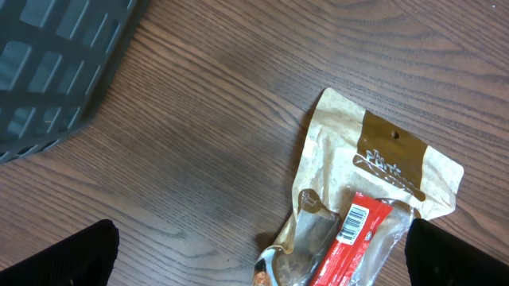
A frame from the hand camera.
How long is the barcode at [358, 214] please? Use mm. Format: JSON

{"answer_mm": 32}

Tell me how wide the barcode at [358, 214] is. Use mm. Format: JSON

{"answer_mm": 16}

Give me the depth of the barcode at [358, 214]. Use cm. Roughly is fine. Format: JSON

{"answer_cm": 20}

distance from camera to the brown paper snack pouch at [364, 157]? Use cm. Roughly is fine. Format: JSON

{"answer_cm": 21}

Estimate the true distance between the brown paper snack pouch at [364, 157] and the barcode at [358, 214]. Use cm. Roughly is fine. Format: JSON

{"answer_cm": 5}

